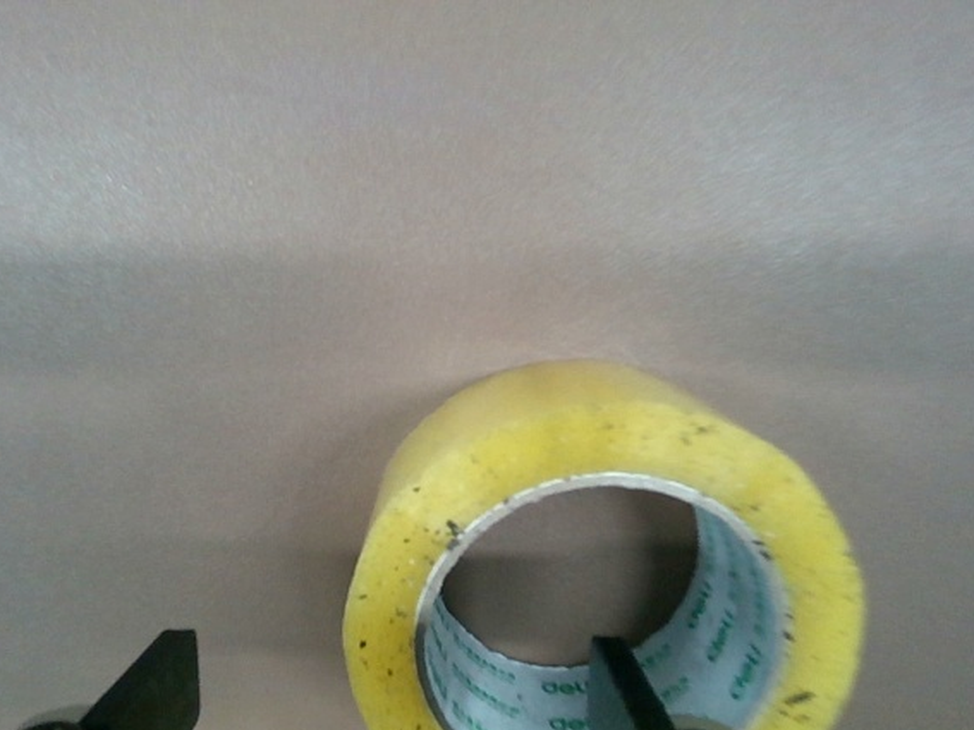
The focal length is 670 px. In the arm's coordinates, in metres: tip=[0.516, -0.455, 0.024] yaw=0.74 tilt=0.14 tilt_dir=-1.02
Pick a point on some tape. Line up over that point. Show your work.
Tape: pixel (603, 584)
Where the gripper would land: (394, 671)
Offset right in the picture ≈ 0.058 m
Offset up in the picture ≈ 0.008 m
Picture right, in the arm's axes = (cos(yaw), sin(yaw)) = (cos(0.74), sin(0.74)) = (0.738, 0.674)
Picture up, in the arm's axes = (-sin(yaw), cos(yaw)) = (-0.674, 0.738)
Move = offset right × picture right + offset up × picture up = 0.058 × (0.738, 0.674) + 0.008 × (-0.674, 0.738) = (0.037, 0.045) m
Target = tip + move = (0.516, -0.455) + (0.037, 0.045) = (0.553, -0.410) m
Length of the move = √(0.037² + 0.045²) = 0.058 m
Lined up before the move (within 0.02 m)? 0.058 ≥ 0.02, so no
